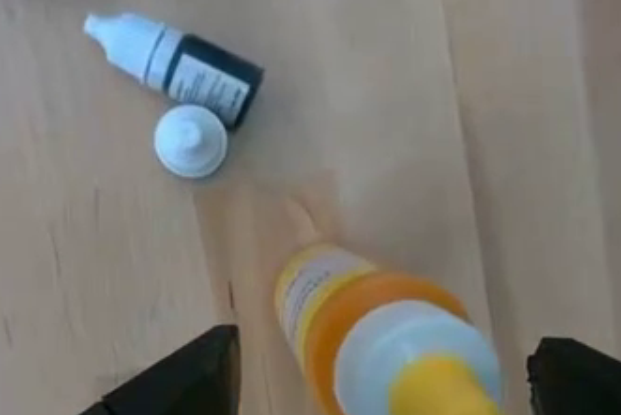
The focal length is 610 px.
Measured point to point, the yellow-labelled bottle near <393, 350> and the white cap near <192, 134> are 7 cm apart.
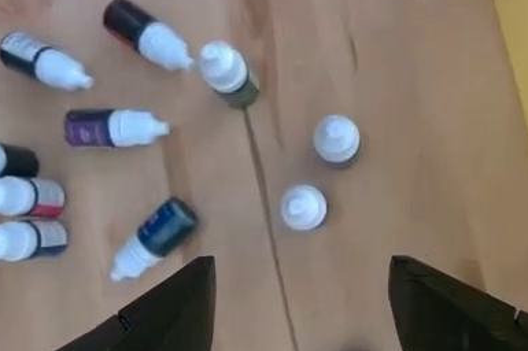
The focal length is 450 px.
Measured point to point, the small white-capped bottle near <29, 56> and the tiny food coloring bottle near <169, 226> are 11 cm apart.
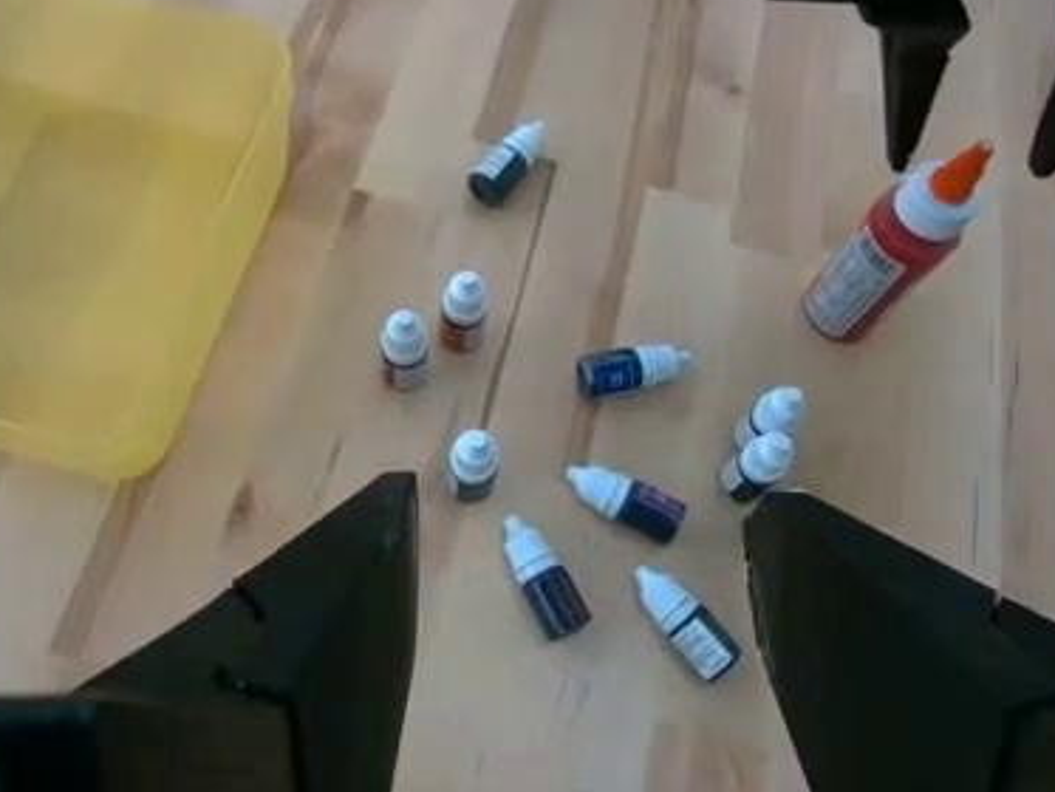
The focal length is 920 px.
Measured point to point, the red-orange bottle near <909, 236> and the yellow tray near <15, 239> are 37 cm apart.
